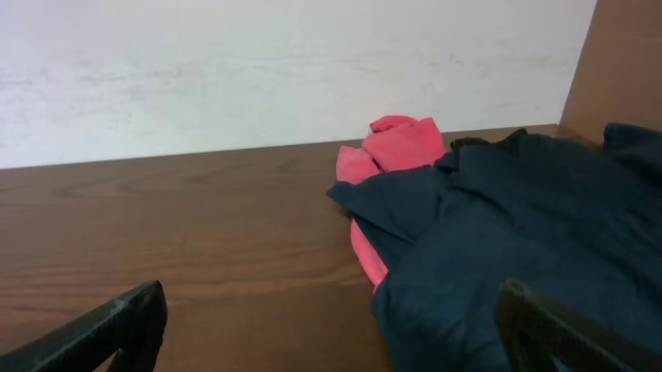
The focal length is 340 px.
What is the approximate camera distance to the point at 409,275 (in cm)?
28.8

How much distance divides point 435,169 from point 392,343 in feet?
0.859

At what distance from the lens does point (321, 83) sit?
1.832ft

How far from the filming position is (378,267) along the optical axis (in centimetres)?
32.3

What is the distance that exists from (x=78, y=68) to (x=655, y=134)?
0.832m

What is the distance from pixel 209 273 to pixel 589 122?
66.2cm

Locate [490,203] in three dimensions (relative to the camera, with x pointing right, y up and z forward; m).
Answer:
(0.176, -0.020, 0.360)

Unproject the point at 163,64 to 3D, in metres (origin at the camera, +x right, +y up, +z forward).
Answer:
(-0.256, 0.188, 0.521)

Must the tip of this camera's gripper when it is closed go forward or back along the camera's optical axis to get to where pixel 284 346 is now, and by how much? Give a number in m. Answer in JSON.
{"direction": "forward", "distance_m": 0.174}

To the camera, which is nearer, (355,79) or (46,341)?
(46,341)

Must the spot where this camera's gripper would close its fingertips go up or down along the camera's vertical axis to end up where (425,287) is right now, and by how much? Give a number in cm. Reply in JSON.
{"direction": "down", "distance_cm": 5.0}

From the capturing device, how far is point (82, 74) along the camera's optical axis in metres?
0.517

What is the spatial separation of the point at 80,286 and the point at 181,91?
330 mm

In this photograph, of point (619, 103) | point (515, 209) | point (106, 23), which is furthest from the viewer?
point (619, 103)

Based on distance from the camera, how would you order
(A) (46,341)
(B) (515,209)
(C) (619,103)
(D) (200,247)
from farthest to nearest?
(C) (619,103)
(D) (200,247)
(B) (515,209)
(A) (46,341)

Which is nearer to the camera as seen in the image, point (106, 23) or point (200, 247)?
point (200, 247)

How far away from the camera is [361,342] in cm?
26.9

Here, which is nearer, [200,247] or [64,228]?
[200,247]

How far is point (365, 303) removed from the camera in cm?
30.3

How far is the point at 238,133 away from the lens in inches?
23.16

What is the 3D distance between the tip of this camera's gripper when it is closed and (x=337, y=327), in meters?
0.207

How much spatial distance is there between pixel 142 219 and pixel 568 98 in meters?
0.739

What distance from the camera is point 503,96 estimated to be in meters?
0.603

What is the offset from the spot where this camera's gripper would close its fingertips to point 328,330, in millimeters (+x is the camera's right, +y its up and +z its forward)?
(1, -87, 186)

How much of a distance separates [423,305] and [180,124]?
490mm

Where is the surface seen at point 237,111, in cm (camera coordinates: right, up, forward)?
(-15.3, 12.5, 56.8)

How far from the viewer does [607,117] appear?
55.2 cm
